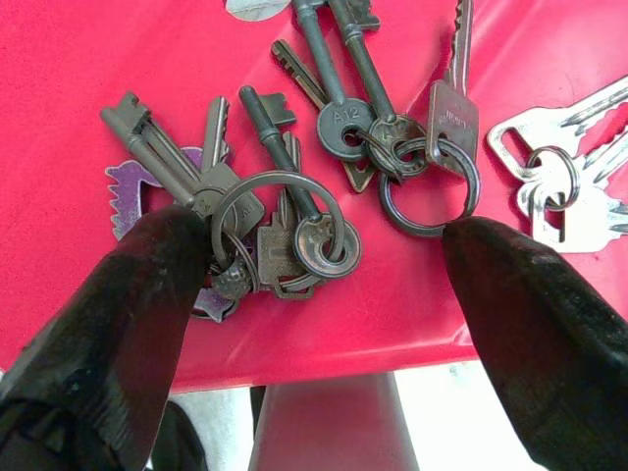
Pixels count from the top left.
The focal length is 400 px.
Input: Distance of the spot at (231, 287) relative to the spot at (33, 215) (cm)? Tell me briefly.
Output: Around 7.0 cm, point to point.
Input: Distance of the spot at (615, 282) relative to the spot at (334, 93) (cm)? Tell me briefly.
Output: Around 9.0 cm, point to point.
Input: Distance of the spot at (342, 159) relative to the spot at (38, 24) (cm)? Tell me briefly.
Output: Around 11.0 cm, point to point.
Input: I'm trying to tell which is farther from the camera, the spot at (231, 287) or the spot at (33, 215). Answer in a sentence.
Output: The spot at (33, 215) is deeper.
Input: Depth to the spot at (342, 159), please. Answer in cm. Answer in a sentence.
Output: I'd estimate 10.7 cm.
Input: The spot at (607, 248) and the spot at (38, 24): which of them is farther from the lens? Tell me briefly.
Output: The spot at (38, 24), I'd say.
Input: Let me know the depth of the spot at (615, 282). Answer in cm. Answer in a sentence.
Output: It's roughly 10.3 cm from the lens.
